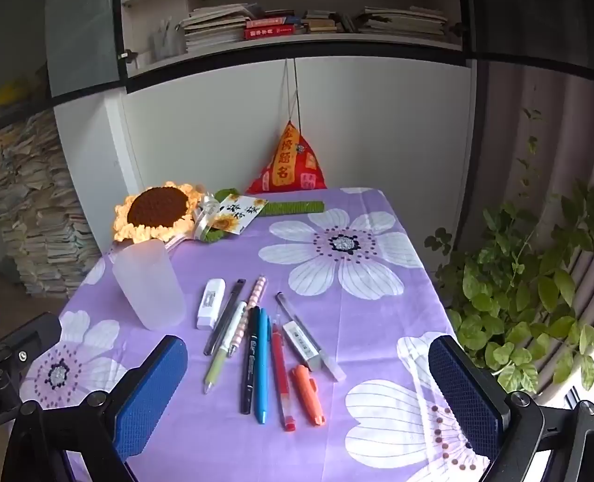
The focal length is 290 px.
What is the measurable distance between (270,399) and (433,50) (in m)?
0.901

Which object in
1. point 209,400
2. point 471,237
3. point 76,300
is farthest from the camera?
point 471,237

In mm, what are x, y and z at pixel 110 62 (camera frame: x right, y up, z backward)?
(-544, 522, -582)

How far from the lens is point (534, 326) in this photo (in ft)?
1.455

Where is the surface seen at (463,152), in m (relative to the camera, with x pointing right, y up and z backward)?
(0.519, 0.287, -0.767)

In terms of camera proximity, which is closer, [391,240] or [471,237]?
[391,240]

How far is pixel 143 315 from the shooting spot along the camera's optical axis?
1.023ft

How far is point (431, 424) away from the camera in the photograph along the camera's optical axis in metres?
0.199

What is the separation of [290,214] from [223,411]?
1.255 ft

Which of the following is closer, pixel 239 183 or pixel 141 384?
pixel 141 384

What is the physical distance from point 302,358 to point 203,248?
27.8 cm

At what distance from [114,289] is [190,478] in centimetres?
33.4

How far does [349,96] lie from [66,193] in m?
1.056

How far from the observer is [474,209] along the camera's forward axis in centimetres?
85.9

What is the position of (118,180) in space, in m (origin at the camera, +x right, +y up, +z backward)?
(-0.549, 0.191, -0.747)

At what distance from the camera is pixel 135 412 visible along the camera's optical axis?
6.5 centimetres

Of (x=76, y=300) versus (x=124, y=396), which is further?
(x=76, y=300)

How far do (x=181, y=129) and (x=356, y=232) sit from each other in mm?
593

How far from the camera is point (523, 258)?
0.450m

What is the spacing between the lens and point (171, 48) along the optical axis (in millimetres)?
634

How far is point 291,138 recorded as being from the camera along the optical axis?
2.242 feet

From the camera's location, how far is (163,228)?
474mm

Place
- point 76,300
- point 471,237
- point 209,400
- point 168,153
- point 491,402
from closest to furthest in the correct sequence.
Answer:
point 491,402
point 209,400
point 76,300
point 168,153
point 471,237
